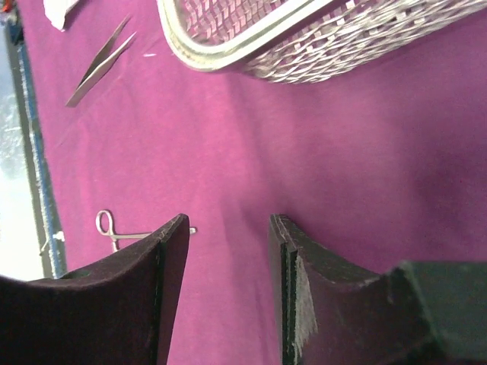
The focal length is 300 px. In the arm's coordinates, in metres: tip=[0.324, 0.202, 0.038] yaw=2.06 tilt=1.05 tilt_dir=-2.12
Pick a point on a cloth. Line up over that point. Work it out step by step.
Cloth: pixel (370, 155)
Going straight down, the gripper lands at: (253, 214)
Error right in the image ~ 0.062 m
Error up in the image ~ 0.031 m
Image right, in the arm's axes = (cos(yaw), sin(yaw)) = (cos(2.06), sin(2.06)) = (-0.470, 0.883)
Image up, in the arm's axes = (-sin(yaw), cos(yaw)) = (-0.883, -0.470)
Move = error right * image right + error up * image up = 0.062 * (-0.470, 0.883) + 0.031 * (-0.883, -0.470) = (-0.057, 0.040) m
New position = tip + move = (0.324, 0.202) + (-0.057, 0.040) = (0.267, 0.242) m
Length of the move = sqrt((-0.057)**2 + 0.040**2) = 0.070 m
Already lined up (within 0.02 m)? 0.070 >= 0.02, so no
